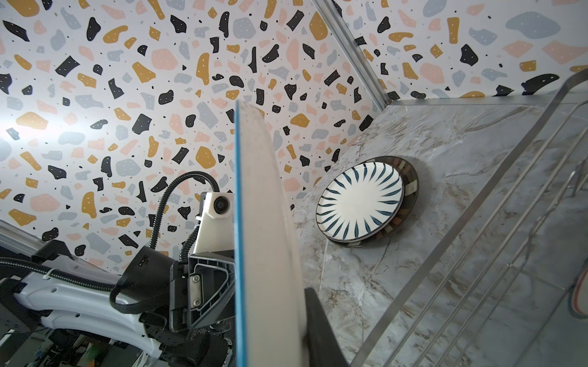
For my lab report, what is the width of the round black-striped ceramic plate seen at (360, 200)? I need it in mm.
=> Something like 194 millimeters.
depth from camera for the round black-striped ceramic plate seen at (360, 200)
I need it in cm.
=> It's 44.2 centimeters away.
